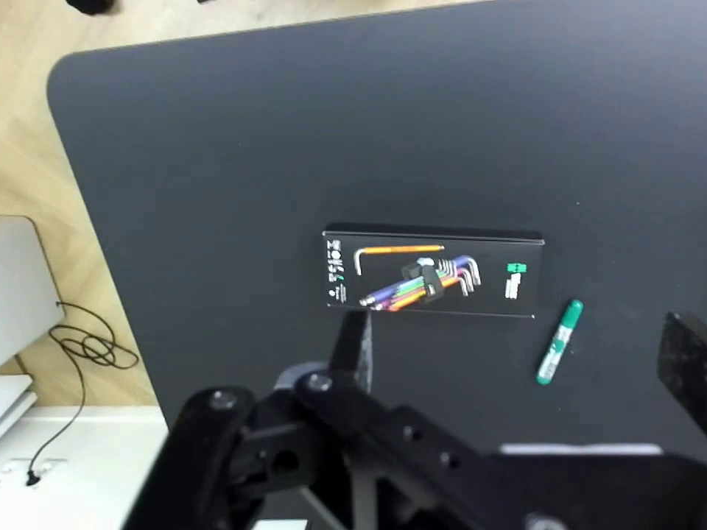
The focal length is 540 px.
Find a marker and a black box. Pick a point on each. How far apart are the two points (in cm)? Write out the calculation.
Marker: pixel (570, 319), depth ≈ 64.2 cm
Black box: pixel (400, 267), depth ≈ 61.0 cm
Gap across the image ≈ 21.0 cm
Depth gap = 64.2 − 61.0 = 3.2 cm
Distance = √(gap across the image² + depth gap²) = √(21.0² + 3.2²) = 21.2 cm
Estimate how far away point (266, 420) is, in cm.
11.1
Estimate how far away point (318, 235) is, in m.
0.64
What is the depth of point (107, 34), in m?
1.31
